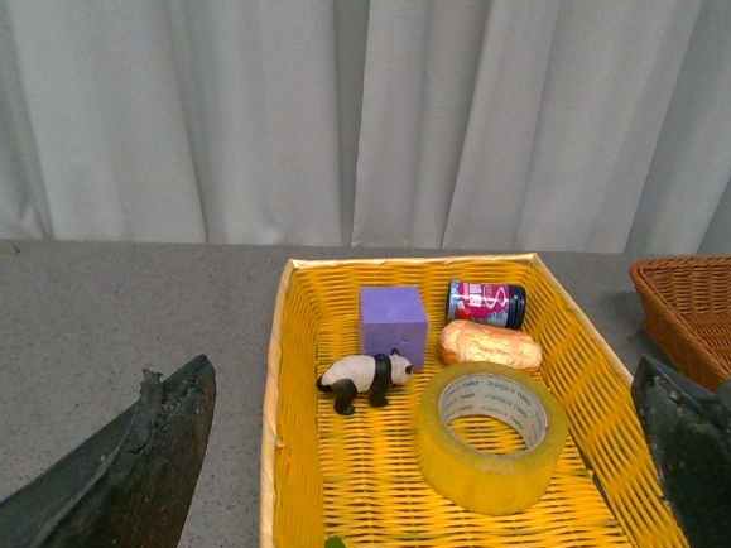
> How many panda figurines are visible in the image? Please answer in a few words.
One panda figurine.
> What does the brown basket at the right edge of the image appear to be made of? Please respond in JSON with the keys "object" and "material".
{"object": "brown basket", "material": "woven wicker or a wicker-like material"}
> What's the camera's distance to the point at column 82, row 171, in millimetres? Answer in a sentence.
The distance from the camera to the point at column 82, row 171 is 629mm.
> quick check: the point at column 583, row 187 or the pale curtain seen at column 374, row 96 closer to cam? Answer in a sentence.
Out of the point at column 583, row 187 and the pale curtain seen at column 374, row 96, closest to the camera is the pale curtain seen at column 374, row 96.
> From where the camera is, is the point at column 195, row 82 the more distant one compared to the point at column 402, row 446?
yes
> Could you tell me how far apart the pale curtain seen at column 374, row 96 and the point at column 581, row 186 really are, in millimetres? Answer in a sentence.
Going straight from the pale curtain seen at column 374, row 96 to the point at column 581, row 186 covers 307mm.
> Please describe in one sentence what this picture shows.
The picture shows several small objects gathered in a woven container on a grey speckled surface, with a pale curtain behind it and dark gripper fingers at the sides.
